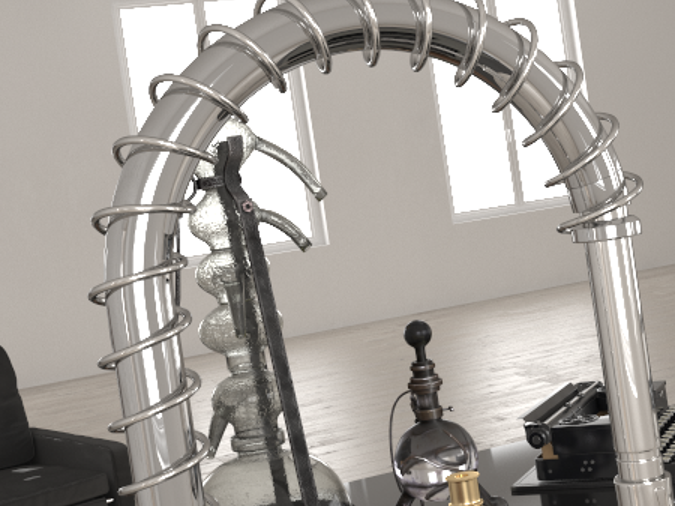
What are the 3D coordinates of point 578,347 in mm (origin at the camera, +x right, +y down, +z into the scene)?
(1716, 672, 9407)

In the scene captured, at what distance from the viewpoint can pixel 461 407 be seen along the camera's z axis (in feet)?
25.6

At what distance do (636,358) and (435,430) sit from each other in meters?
1.41

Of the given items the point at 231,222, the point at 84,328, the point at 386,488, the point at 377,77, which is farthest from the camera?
the point at 377,77

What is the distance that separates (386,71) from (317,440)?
6.51 m

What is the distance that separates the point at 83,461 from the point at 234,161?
11.9 feet

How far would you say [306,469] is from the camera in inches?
63.1

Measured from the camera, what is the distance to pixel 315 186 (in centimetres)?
171

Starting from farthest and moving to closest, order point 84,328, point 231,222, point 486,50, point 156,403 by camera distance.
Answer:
point 84,328 → point 231,222 → point 486,50 → point 156,403

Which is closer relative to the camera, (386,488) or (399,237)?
(386,488)

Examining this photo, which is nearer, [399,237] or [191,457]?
[191,457]

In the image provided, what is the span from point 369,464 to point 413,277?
683cm

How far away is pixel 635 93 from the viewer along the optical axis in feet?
46.7

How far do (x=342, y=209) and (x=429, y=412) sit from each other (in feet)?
37.1

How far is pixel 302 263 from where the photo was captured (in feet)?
42.6

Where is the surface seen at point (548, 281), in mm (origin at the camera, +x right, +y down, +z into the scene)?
(2219, 299, 13883)

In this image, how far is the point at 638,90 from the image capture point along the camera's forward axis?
14.2 metres

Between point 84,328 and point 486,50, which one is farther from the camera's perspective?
point 84,328

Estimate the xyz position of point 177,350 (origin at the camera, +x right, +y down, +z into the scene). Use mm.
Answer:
(-45, 28, 381)

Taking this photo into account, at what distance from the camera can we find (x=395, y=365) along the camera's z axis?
9924mm

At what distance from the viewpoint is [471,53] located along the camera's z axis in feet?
1.35

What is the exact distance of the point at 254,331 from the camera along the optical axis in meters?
1.64

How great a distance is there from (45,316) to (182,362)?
12.1 m
